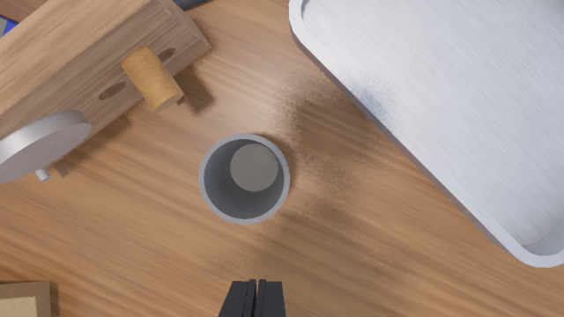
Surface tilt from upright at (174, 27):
0 deg
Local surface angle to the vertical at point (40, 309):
14 deg
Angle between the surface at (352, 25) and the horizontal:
0 deg
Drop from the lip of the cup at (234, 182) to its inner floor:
5.1 cm
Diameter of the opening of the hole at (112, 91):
1.7 cm
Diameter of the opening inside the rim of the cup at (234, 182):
4.2 cm
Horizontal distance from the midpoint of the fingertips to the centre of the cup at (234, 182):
3.0 cm
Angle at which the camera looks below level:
84 deg
